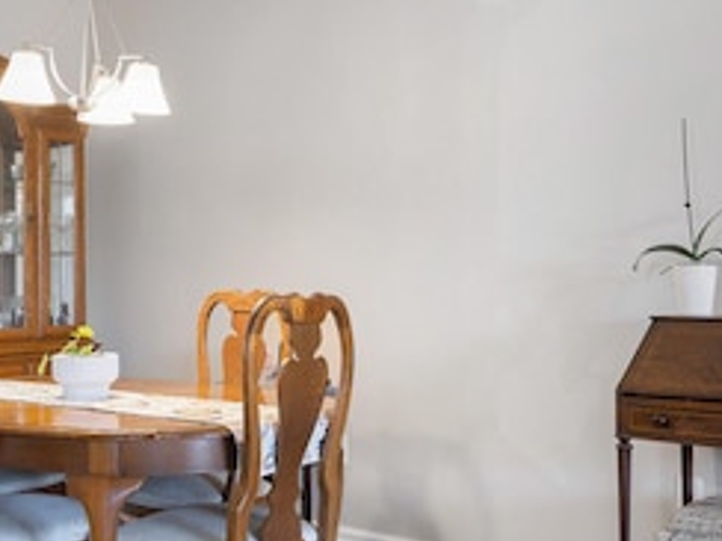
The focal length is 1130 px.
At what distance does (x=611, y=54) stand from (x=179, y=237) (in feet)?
7.17

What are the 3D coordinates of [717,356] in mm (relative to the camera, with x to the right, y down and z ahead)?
(946, 231, 3173)

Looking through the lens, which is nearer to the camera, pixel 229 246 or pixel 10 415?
pixel 10 415

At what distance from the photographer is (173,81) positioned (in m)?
5.21

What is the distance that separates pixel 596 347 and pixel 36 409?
1.87m

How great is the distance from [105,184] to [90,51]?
26.8 inches

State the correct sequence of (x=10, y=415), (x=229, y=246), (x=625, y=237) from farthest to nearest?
(x=229, y=246), (x=625, y=237), (x=10, y=415)

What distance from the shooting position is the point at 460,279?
13.8 feet

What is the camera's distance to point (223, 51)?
4.99 m

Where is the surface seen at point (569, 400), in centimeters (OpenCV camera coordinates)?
(69, 44, 391)

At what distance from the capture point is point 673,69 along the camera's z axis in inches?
146

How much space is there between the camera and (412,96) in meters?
4.35

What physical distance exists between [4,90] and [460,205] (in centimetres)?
178

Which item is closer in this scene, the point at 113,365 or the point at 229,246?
the point at 113,365

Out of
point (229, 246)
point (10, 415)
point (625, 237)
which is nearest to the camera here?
point (10, 415)

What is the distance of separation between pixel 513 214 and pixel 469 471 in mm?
945

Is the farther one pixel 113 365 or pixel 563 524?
pixel 563 524

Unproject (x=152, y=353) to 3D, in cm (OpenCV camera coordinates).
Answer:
(-98, 39, 523)

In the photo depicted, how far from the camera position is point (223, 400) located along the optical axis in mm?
3237

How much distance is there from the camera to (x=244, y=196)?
194 inches

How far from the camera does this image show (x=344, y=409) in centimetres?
286

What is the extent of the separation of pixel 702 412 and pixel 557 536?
1024mm

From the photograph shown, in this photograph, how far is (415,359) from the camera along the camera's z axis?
171 inches
